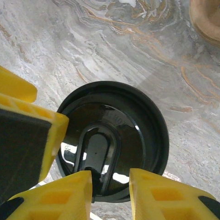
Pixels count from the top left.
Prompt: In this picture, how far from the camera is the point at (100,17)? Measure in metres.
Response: 0.228 metres

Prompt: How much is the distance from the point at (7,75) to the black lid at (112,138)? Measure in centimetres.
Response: 9.3 centimetres

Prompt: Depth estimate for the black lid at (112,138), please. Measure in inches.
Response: 4.3 inches

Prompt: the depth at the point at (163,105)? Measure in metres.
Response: 0.221 metres

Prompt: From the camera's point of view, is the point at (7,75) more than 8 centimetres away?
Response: yes

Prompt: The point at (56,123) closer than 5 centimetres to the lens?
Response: no

